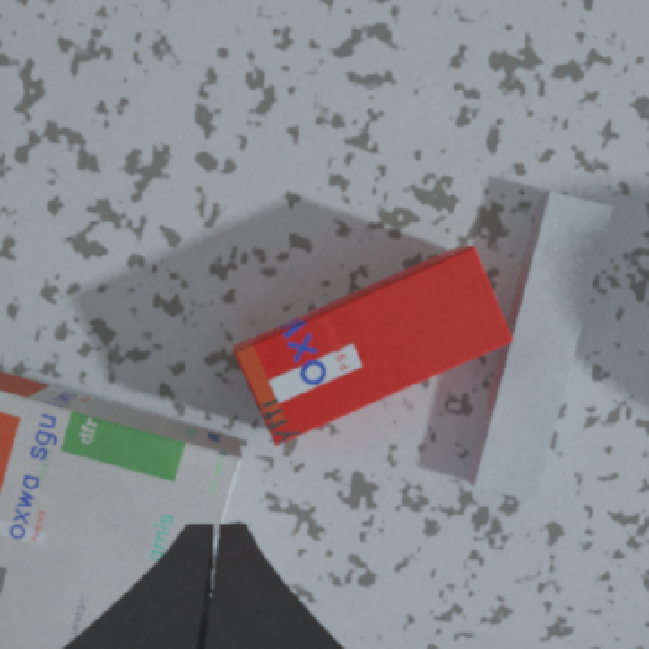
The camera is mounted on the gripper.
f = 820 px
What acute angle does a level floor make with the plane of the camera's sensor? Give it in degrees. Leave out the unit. 7
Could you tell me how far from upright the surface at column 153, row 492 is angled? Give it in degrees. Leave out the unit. 90
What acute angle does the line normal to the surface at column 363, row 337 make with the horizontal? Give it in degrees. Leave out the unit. 90
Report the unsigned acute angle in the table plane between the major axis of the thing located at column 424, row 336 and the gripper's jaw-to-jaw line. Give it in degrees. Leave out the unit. 23
